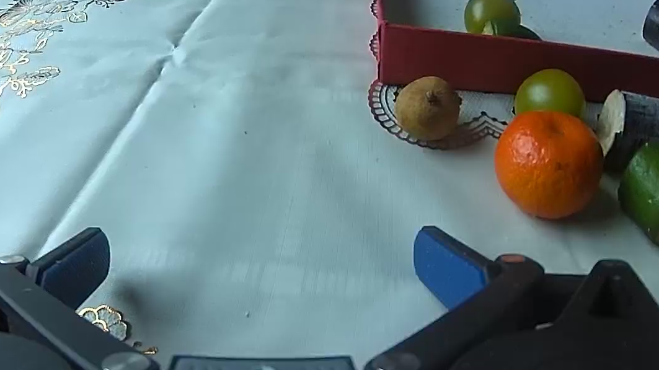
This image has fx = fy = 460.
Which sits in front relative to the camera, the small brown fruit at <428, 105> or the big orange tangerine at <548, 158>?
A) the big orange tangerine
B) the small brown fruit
A
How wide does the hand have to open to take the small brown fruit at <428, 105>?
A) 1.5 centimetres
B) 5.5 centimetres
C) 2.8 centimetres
C
